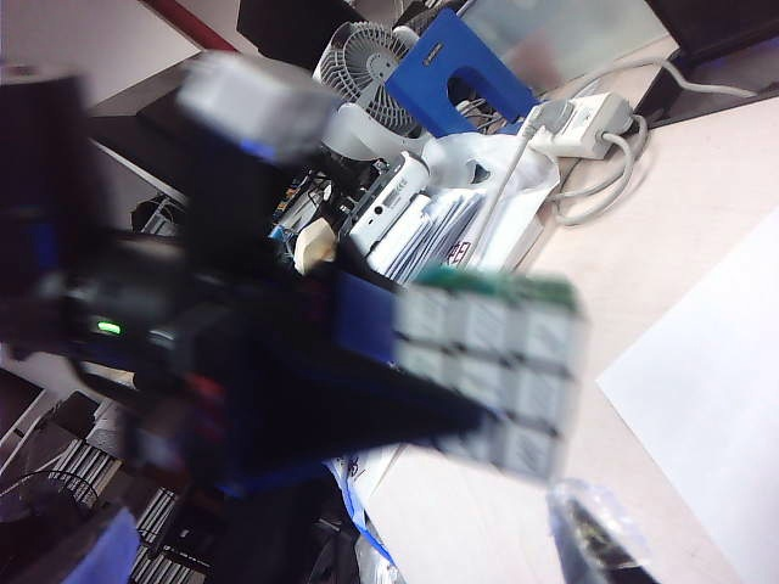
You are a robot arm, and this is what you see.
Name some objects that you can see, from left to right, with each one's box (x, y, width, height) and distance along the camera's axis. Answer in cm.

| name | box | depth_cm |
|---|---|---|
| white electronic device | [176, 51, 167, 112] | 16.2 |
| white electronic device | [349, 152, 81, 102] | 75.0 |
| blue plastic stand | [386, 9, 152, 128] | 77.8 |
| white power strip | [529, 92, 104, 67] | 52.7 |
| white paper sheet | [599, 209, 180, 375] | 31.2 |
| black monitor | [637, 0, 142, 127] | 50.3 |

